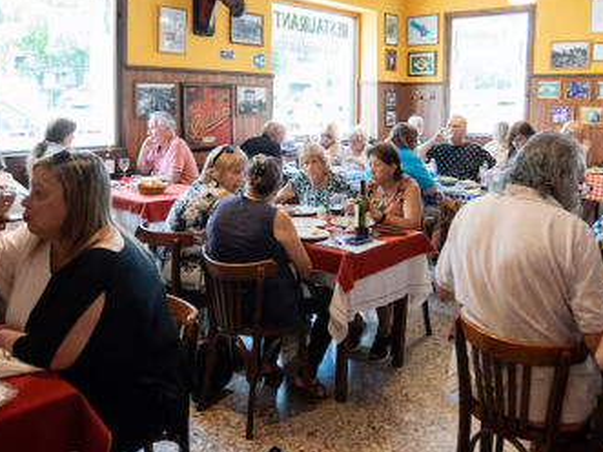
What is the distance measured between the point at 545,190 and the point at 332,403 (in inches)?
67.7

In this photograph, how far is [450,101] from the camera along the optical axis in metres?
9.39

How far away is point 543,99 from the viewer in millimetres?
8458

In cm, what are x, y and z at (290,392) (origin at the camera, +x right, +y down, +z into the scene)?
(-6, 90, 345)

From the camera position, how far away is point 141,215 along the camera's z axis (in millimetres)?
4709

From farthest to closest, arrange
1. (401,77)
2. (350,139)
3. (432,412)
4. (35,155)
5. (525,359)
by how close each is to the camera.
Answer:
1. (401,77)
2. (350,139)
3. (35,155)
4. (432,412)
5. (525,359)

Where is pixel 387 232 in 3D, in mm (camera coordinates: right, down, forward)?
(504, 32, 3671)

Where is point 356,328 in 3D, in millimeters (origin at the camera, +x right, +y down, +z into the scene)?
(347, 650, 4016)

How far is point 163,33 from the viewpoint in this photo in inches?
244

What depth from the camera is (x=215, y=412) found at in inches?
127

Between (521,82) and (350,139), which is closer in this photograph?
(350,139)

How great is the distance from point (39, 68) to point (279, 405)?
387 cm

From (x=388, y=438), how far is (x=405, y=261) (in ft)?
3.39

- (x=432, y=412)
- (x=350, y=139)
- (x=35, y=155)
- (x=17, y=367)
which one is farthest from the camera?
(x=350, y=139)

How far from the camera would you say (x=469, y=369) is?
2.33 metres

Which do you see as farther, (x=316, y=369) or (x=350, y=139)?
(x=350, y=139)

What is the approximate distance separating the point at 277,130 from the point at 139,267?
488 cm

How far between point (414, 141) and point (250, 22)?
3.04 meters

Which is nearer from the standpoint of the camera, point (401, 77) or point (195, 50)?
point (195, 50)

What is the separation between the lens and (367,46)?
30.8 ft

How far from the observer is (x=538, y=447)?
2.27 metres

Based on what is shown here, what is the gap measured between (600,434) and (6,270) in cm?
215

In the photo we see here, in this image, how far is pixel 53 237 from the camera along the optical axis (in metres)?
1.89
